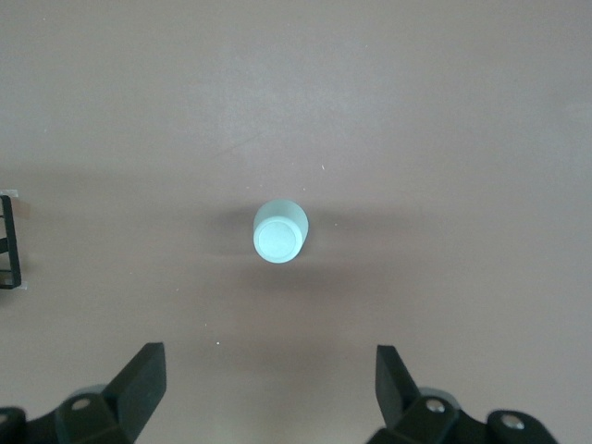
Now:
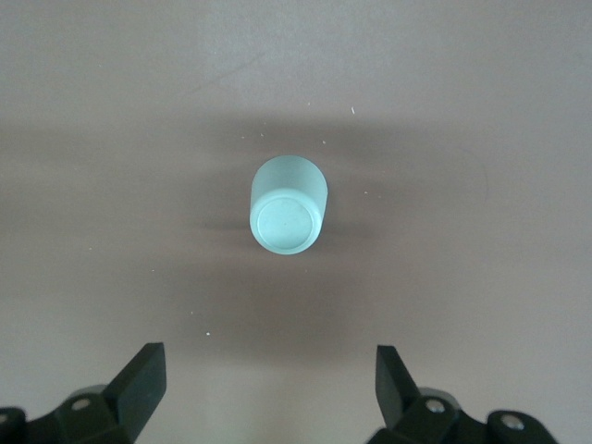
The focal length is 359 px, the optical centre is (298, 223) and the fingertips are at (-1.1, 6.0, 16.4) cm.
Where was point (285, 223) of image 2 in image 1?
[277, 239]
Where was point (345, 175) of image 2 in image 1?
[321, 213]
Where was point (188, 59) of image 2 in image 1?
[211, 136]
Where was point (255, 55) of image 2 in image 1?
[256, 133]
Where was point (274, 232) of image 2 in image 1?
[269, 246]
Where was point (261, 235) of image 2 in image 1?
[261, 248]
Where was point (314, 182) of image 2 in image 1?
[297, 213]
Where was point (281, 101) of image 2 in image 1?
[274, 162]
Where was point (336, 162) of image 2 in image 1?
[314, 204]
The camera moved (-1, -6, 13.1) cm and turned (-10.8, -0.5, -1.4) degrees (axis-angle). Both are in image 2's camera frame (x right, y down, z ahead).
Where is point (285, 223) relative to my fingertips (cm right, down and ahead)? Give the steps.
Match in image 1: (277, 239)
Lens distortion: small
Without the rotation = (277, 239) rotated by (10.8, 0.5, 1.4) degrees = (280, 170)
Disparity in y = 170 - 223 = -53 px
Pixels from centre = 170 - 223 = -53 px
Depth = (focal length * move down - pixels from centre * move ahead) / disparity = (359 * (-6) - (-53) * 13.1) / (-53) = (-2154 - (-694.3)) / (-53) = -1459.7 / (-53) = 27.5 cm
Right of the camera = (x - centre x) * depth / focal length = (285 - 298) * 27.5 / 359 = -1.0 cm
Down from the camera = (y - centre y) * depth / focal length = (223 - 223) * 27.5 / 359 = 0.0 cm
Offset = (right, down, depth) - fingertips = (-1.0, 0.0, 27.5) - (-1.1, 6.0, 16.4) = (0.1, -6.0, 11.1) cm
Between the fingers? no
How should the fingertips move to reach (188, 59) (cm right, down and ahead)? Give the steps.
Match in image 1: (211, 136)
Lens distortion: small
Without the rotation = (211, 136) rotated by (10.8, 0.5, 1.4) degrees = (212, 58)
Disparity in x = 212 - 188 = 24 px
Pixels from centre = 212 - 298 = -86 px
Depth = (focal length * move right - pixels from centre * move ahead) / disparity = (359 * (-1) - (-86) * 13.1) / 24 = (-359 - (-1126.6)) / 24 = 767.6 / 24 = 32.0 cm
Right of the camera = (x - centre x) * depth / focal length = (188 - 298) * 32.0 / 359 = -9.8 cm
Down from the camera = (y - centre y) * depth / focal length = (59 - 223) * 32.0 / 359 = -14.6 cm
Offset = (right, down, depth) - fingertips = (-9.8, -14.6, 32.0) - (-1.1, 6.0, 16.4) = (-8.7, -20.6, 15.6) cm
Between the fingers? no
